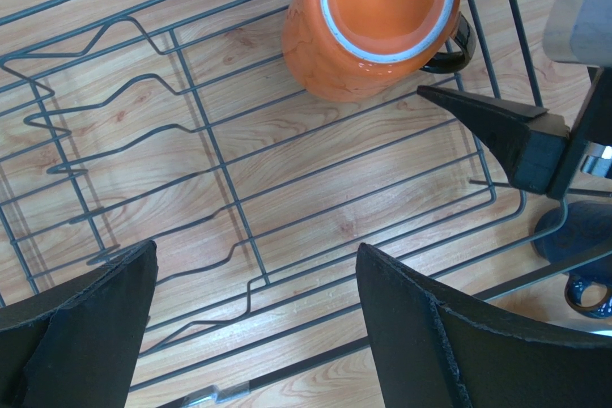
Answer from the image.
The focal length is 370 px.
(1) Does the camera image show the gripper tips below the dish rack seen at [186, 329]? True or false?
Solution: False.
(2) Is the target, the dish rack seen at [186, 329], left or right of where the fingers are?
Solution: Left.
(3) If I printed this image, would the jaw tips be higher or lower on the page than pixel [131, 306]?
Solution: Higher.
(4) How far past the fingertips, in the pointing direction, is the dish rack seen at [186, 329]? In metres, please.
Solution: 0.040 metres.
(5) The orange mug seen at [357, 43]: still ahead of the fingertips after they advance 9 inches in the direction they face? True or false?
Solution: False.
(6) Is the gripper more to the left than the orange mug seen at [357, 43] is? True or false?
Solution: True.
